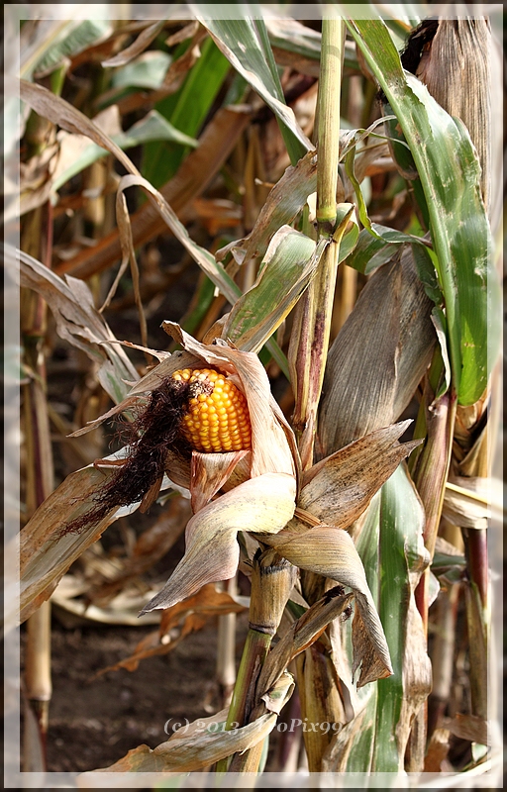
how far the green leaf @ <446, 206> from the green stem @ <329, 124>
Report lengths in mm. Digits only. 103
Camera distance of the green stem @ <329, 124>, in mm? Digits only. 558
